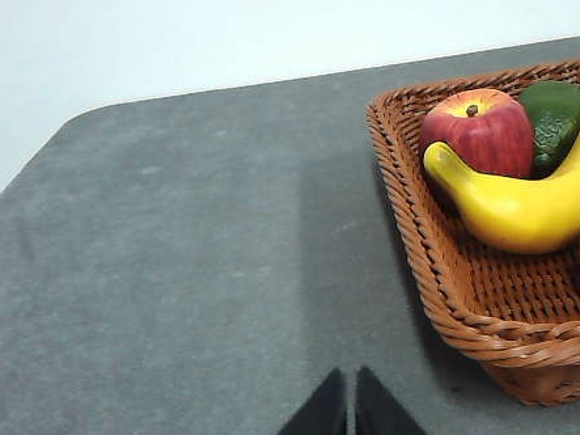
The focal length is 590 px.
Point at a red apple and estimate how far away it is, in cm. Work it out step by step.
Location: (486, 125)
Edge pixels: (423, 121), (532, 137)
Size in the image = √((532 − 423)² + (137 − 121)²) = 110 px
Physical size ≈ 6.5 cm
Depth = focal length × physical size / size in the image = 590 × 6.5 / 110 = 34.9 cm
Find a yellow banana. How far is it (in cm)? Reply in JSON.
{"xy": [517, 215], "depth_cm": 30.2}
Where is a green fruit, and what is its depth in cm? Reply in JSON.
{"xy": [555, 105], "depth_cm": 38.5}
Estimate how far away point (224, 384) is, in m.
0.294
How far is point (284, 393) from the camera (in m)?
0.284
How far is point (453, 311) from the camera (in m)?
0.227
